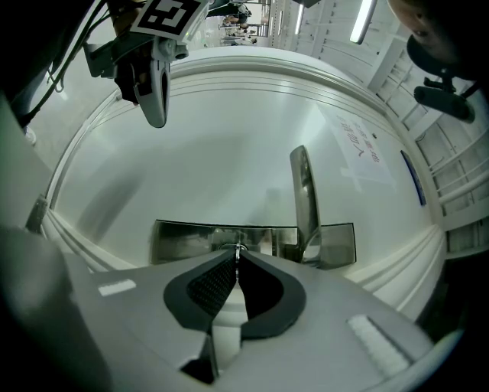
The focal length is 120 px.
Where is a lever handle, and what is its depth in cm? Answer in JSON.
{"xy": [302, 194], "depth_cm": 11.2}
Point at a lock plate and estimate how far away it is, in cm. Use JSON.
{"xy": [192, 242], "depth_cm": 14.8}
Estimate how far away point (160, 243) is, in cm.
14.5
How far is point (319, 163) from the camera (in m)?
0.205
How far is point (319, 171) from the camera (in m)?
0.198
